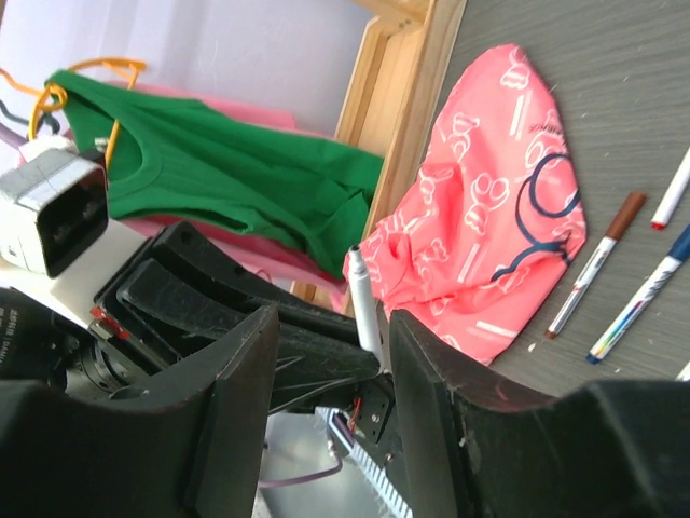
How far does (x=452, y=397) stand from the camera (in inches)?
2.78

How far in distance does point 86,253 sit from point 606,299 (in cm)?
37.5

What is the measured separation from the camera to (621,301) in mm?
337

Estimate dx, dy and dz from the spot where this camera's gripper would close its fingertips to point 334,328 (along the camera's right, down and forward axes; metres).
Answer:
(0.000, 0.014, 0.063)

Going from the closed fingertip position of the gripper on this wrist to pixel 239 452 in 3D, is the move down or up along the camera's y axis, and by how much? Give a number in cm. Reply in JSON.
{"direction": "down", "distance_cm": 2.3}

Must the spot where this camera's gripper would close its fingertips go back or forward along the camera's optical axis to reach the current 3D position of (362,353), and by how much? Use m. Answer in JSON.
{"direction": "forward", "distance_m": 0.051}

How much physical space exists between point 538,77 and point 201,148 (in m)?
0.450

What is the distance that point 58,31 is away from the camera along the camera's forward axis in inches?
26.16

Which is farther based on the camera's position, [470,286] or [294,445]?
[294,445]

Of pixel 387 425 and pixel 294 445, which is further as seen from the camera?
pixel 294 445

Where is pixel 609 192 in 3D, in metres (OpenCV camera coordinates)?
(0.236, -0.062, 0.366)

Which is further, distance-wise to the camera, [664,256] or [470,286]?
[470,286]

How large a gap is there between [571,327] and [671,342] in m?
0.076

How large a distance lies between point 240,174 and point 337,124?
265mm

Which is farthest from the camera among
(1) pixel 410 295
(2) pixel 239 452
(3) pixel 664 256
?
(1) pixel 410 295

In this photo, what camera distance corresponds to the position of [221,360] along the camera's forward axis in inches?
3.68

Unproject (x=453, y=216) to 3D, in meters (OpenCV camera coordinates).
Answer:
(0.126, -0.052, 0.467)

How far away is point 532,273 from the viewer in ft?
1.305

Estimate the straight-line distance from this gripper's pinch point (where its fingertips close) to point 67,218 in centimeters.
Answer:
12.4

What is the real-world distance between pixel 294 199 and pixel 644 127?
18.44 inches

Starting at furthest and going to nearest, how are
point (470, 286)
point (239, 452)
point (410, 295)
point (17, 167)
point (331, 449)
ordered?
point (331, 449), point (410, 295), point (470, 286), point (17, 167), point (239, 452)

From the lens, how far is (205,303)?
0.200m

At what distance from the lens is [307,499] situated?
0.701m

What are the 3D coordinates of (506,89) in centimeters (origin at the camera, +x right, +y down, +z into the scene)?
(18.2, -19.1, 46.0)

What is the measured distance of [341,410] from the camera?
62.6 centimetres

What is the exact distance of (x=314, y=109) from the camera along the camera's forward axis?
849mm

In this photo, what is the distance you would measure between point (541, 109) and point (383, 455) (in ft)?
1.466
